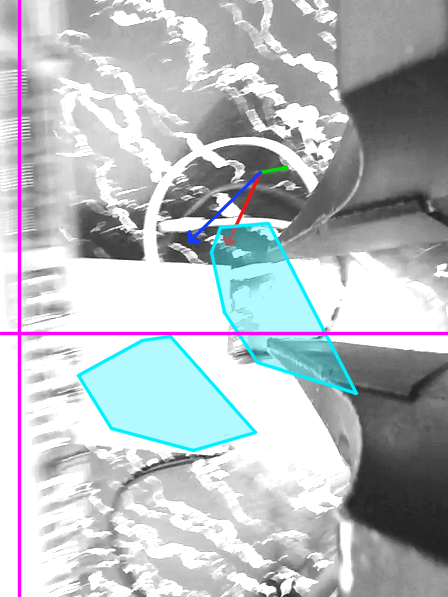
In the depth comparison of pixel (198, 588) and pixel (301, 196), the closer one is pixel (301, 196).
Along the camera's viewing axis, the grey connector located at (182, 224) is 409 mm out.
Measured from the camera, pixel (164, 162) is 412 mm away.
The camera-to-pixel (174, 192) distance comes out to 415 mm.
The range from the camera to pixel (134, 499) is 460 mm.
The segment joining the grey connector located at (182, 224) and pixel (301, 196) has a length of 137 mm.
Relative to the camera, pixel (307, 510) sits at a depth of 449 mm.
